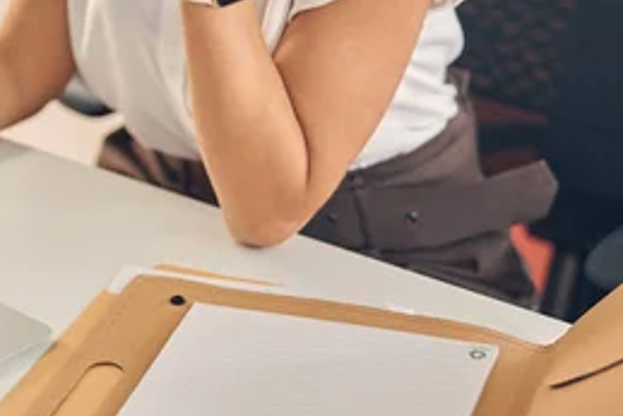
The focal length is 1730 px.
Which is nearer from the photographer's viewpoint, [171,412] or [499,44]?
[171,412]

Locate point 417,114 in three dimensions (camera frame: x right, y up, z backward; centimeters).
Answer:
(10, 9, -159)

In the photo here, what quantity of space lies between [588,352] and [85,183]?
60 cm

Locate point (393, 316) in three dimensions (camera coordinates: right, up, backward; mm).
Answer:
(56, -74, -1207)

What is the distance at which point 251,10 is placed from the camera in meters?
1.33

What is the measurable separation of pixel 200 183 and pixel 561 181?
15.5 inches

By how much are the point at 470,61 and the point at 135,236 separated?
56cm

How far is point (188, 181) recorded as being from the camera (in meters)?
1.57

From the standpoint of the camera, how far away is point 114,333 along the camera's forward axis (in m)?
1.18

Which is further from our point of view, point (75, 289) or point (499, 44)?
point (499, 44)

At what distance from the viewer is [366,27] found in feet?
4.52

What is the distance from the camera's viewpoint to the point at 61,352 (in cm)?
117

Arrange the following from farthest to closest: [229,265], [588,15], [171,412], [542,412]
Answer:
1. [588,15]
2. [229,265]
3. [171,412]
4. [542,412]

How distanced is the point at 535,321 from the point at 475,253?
1.04 ft

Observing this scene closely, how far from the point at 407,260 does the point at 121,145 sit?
0.31m

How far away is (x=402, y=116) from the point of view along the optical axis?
1.57 meters

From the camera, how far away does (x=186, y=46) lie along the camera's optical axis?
134cm

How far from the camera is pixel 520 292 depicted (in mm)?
1603

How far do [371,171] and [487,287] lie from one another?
14 cm

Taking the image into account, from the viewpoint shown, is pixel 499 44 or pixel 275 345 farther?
pixel 499 44

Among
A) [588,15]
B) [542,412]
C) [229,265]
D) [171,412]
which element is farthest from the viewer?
[588,15]

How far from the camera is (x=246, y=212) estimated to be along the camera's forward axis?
132cm

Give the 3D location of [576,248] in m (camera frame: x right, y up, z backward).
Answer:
(0.26, -0.04, -1.76)
